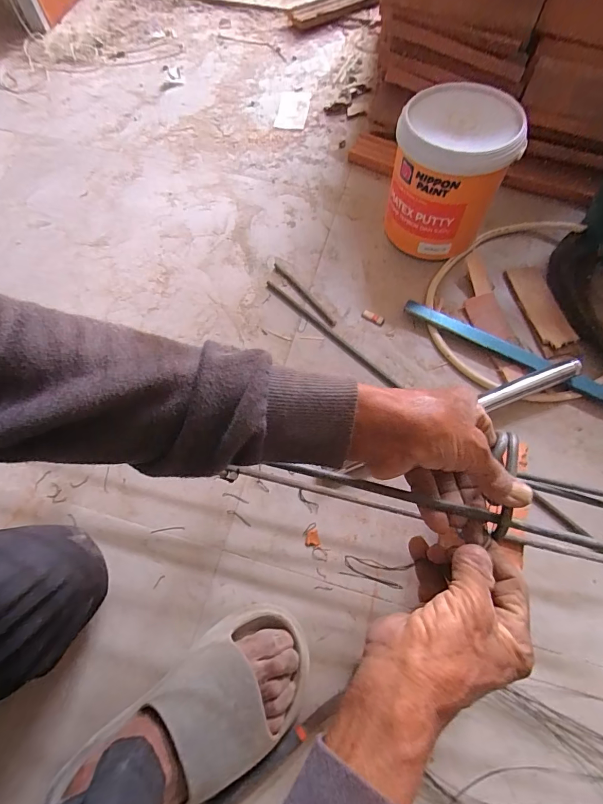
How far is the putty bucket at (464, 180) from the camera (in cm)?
54.9
